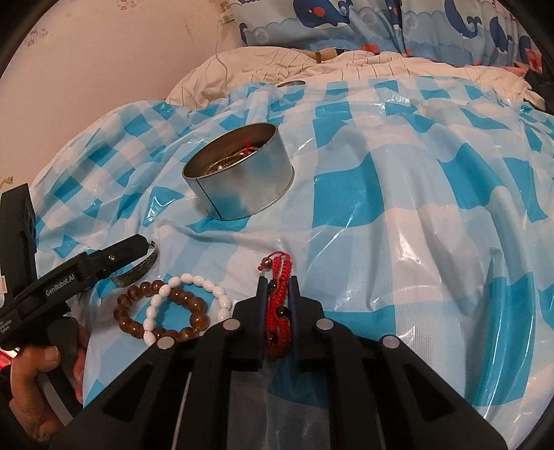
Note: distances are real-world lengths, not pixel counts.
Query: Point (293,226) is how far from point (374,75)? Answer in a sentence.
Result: Point (374,75) and point (293,226) are 63 cm apart.
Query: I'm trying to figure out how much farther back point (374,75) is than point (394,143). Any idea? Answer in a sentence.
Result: Relative to point (394,143), point (374,75) is further back by 32 cm.
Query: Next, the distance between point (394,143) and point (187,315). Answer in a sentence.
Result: In the real scene, point (394,143) and point (187,315) are separated by 19 cm, point to point.
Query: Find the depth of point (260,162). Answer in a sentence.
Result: In this image, the depth of point (260,162) is roughly 16 cm.
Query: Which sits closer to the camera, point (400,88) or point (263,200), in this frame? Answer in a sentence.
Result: Of the two, point (400,88) and point (263,200), the one nearest the camera is point (263,200).
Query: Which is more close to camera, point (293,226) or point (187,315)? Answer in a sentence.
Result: Between point (293,226) and point (187,315), the one that comes first in depth is point (187,315).
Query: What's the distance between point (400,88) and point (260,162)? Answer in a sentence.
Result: As the crow flies, point (400,88) to point (260,162) is 36 cm.
